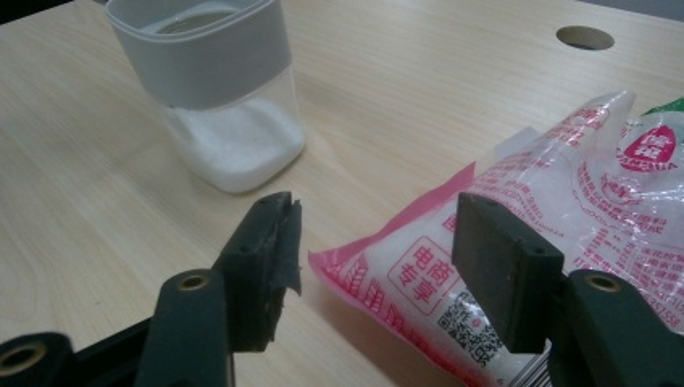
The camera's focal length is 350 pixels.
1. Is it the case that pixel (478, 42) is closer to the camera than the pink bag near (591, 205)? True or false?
false
